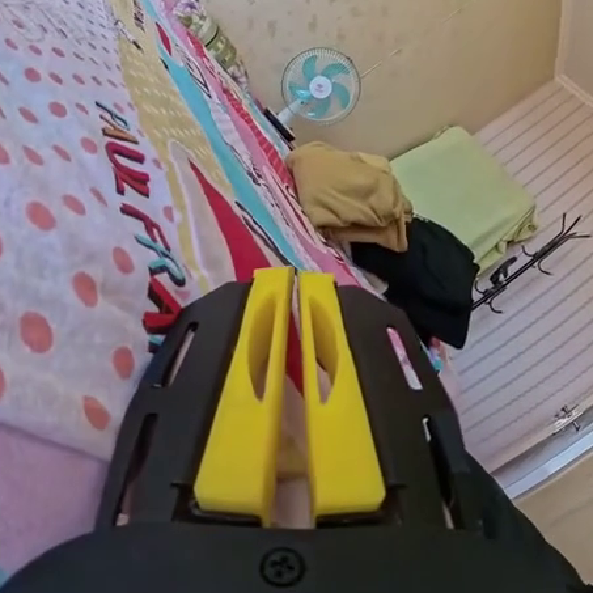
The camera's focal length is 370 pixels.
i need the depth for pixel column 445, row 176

2.566 meters

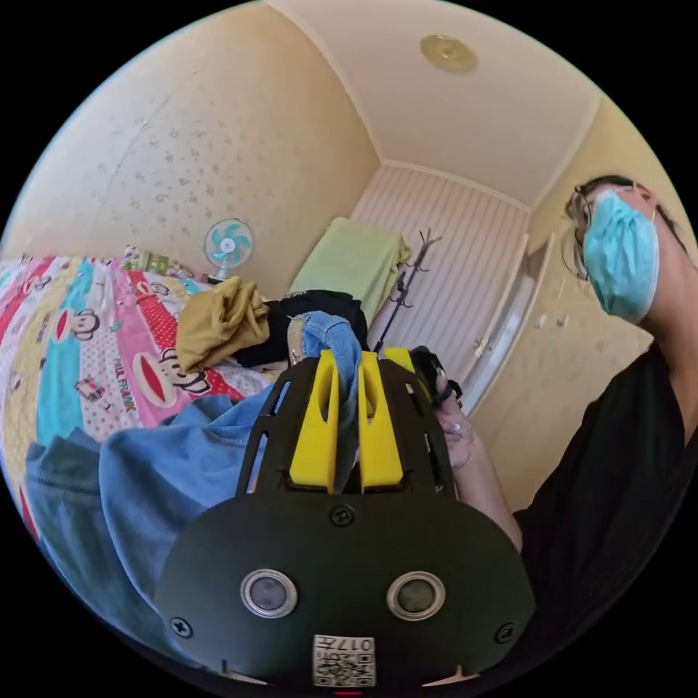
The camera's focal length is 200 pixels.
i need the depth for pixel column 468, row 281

2.043 meters

